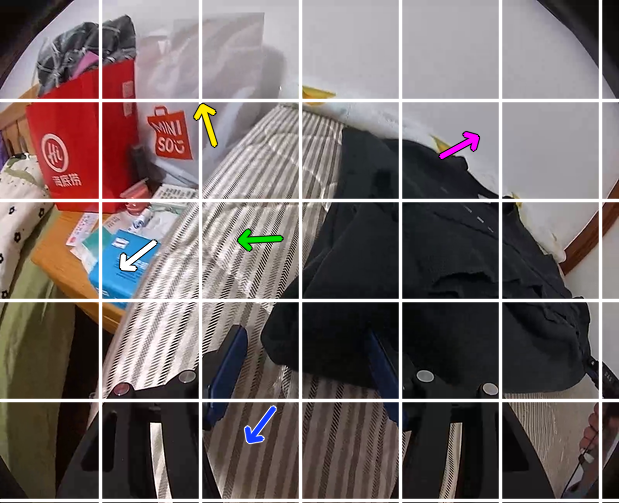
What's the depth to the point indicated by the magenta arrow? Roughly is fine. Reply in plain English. Looking through the camera, the point indicated by the magenta arrow is about 32 cm away.
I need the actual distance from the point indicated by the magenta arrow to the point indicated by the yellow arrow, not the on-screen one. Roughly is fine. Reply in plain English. The point indicated by the magenta arrow and the point indicated by the yellow arrow sit about 49 cm from each other.
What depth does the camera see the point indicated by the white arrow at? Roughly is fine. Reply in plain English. The estimated depth of the point indicated by the white arrow from the camera is 22 cm.
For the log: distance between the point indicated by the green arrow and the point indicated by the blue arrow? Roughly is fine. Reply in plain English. As the crow flies, the point indicated by the green arrow to the point indicated by the blue arrow is 12 cm.
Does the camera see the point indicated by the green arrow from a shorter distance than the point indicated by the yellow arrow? yes
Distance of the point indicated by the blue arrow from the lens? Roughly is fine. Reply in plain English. The distance from the camera to the point indicated by the blue arrow is 9 cm.
